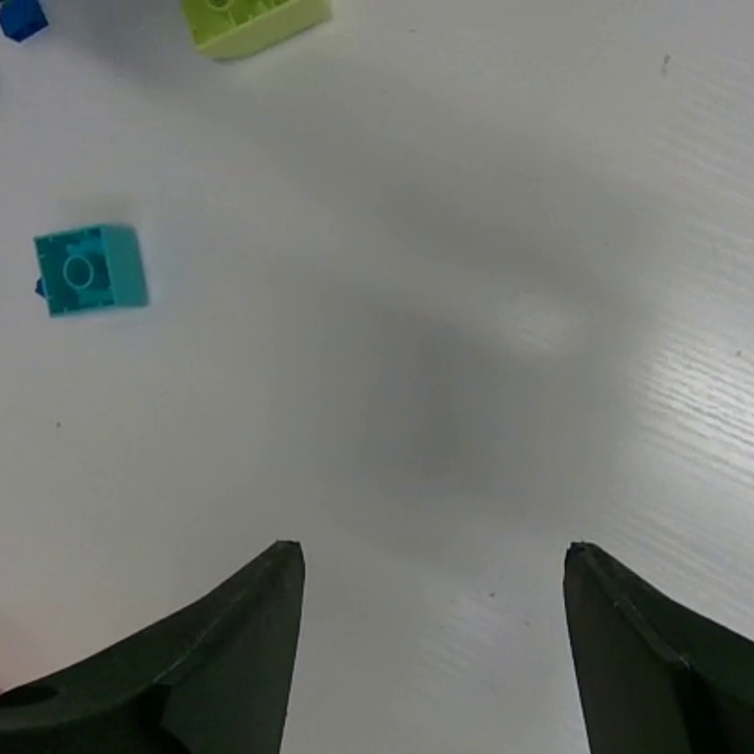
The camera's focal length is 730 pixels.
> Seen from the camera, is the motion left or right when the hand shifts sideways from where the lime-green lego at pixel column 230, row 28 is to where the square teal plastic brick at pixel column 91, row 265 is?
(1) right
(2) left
2
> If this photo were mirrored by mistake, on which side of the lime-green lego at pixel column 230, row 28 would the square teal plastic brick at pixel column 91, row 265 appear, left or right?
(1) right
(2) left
1
